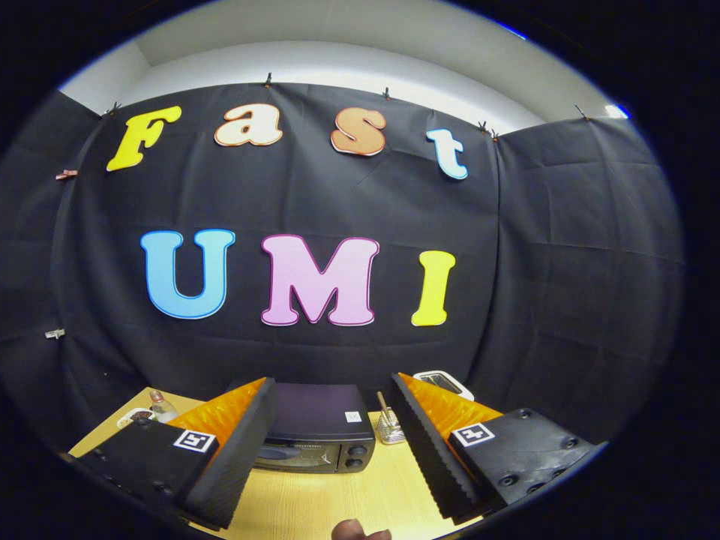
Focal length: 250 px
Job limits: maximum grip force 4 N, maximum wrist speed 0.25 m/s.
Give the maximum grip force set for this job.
4 N
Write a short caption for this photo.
A fisheye view from a gripper shows a tabletop oven in front of a black curtain decorated with colorful letters.
Which is further off, the surface at (202,303) or the surface at (447,145)?
The surface at (447,145)
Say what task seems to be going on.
Unclear; possibly approaching the oven on the table.
How far does the toaster oven at pixel (315,434) lie from the point of view of this shot (millimeters)?
Around 342 millimeters
Need depth of the point at pixel (161,408) from the camera. Measure in millimeters.
Around 316 millimeters
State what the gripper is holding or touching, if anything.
Nothing; the jaws are open and empty.
